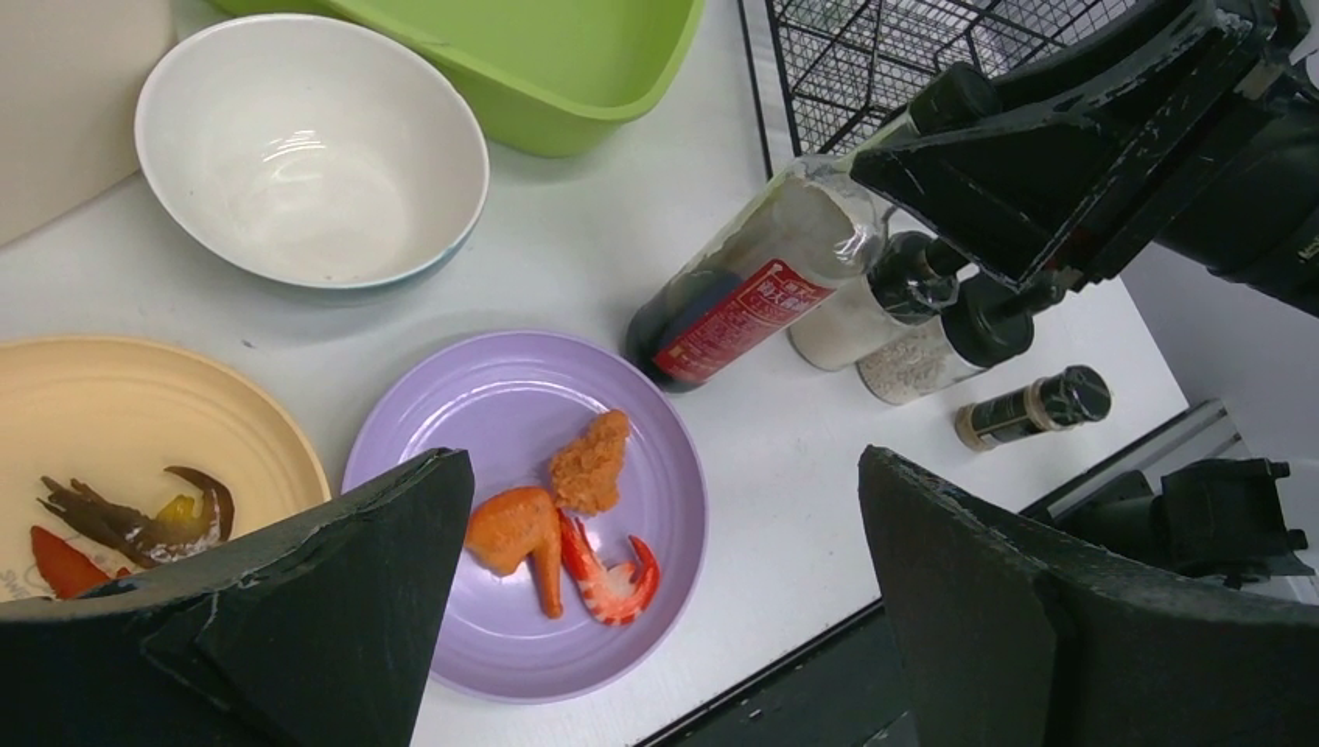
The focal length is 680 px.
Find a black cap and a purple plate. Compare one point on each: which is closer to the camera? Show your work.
Black cap: pixel (991, 338), depth ≈ 43.6 cm
Purple plate: pixel (501, 397), depth ≈ 39.0 cm
Depths: 39.0 < 43.6
Answer: purple plate
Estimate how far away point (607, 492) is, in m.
0.381
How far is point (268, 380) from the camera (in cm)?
35.0
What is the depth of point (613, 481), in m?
0.386
